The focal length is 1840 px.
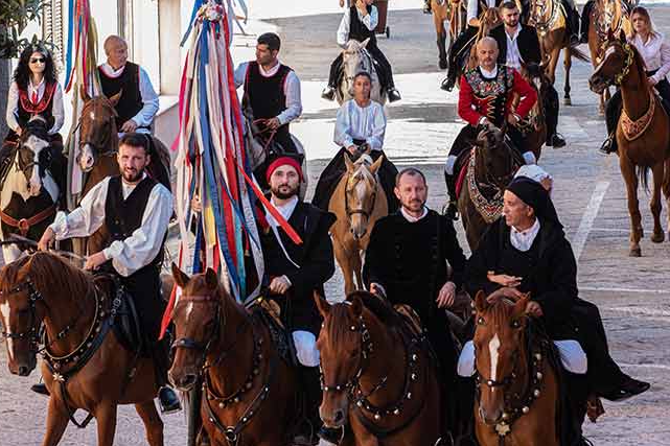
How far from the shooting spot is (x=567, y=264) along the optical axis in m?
10.3

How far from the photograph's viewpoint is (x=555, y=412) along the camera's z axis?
10120 millimetres

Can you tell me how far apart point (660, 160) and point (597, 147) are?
612cm

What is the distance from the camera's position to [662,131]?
18.9 meters

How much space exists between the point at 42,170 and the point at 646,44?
7.19 meters

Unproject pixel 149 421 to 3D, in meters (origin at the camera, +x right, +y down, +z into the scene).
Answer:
(-1.16, 1.24, 11.56)

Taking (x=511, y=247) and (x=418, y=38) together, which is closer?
(x=511, y=247)

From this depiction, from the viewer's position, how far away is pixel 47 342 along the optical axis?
10.8m

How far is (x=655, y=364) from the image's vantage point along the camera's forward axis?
14844mm

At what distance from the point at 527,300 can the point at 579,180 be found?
13.6m

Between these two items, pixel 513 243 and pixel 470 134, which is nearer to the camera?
pixel 513 243

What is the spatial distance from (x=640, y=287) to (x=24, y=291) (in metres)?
8.60

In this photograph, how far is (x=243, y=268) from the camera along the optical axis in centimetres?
1114

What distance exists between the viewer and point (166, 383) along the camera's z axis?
11581 mm

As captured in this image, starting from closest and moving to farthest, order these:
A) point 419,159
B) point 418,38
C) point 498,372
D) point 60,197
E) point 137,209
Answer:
point 498,372, point 137,209, point 60,197, point 419,159, point 418,38

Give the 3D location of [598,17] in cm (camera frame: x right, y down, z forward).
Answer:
(397, -310, 2774)

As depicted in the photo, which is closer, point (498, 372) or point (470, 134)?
point (498, 372)

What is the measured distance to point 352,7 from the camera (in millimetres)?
24843

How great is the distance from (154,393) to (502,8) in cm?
1021

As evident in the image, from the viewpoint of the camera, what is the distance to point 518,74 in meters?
16.8

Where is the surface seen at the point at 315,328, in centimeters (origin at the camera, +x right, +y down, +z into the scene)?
(-12, 62, 1082)

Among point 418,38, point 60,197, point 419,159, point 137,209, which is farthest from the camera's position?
point 418,38

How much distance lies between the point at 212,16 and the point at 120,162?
1091mm
